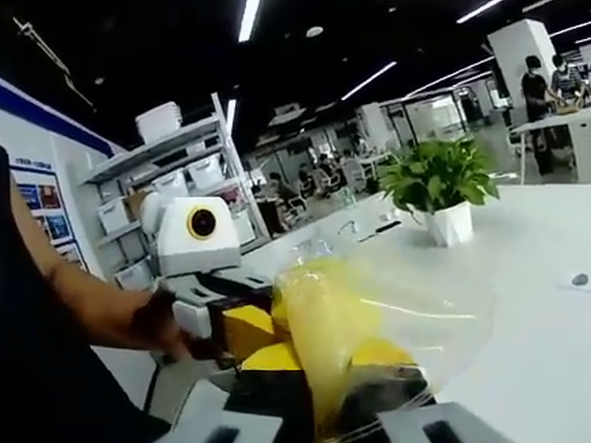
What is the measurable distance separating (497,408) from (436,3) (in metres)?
4.163

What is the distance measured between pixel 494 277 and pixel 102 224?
9.621 feet

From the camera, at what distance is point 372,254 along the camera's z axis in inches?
39.27

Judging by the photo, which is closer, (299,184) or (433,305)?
(433,305)

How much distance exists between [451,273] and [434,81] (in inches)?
214.56

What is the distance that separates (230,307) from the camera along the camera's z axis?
163mm

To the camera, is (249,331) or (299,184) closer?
(249,331)

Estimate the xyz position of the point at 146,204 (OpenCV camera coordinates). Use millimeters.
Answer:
(-133, -14, 229)

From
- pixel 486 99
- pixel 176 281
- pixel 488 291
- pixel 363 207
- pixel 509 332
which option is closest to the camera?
pixel 176 281

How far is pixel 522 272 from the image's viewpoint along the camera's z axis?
19.31 inches

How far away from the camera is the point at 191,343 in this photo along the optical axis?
9.21 inches

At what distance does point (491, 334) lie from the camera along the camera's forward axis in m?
0.389

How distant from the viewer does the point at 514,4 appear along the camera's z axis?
7.966 feet

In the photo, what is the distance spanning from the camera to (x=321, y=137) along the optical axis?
5.494m

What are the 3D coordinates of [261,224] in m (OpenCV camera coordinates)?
(-0.260, 0.026, 2.180)

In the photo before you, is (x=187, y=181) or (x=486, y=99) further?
(x=486, y=99)

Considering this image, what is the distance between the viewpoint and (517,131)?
2484mm

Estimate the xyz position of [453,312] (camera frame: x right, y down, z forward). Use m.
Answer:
(0.322, 0.193, 0.502)

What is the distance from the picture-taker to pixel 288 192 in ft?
18.215

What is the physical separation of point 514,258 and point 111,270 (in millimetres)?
2788

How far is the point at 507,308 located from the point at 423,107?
538.6 cm

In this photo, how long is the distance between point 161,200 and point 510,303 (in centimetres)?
60.1

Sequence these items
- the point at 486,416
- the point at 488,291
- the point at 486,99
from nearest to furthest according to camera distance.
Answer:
the point at 486,416, the point at 488,291, the point at 486,99
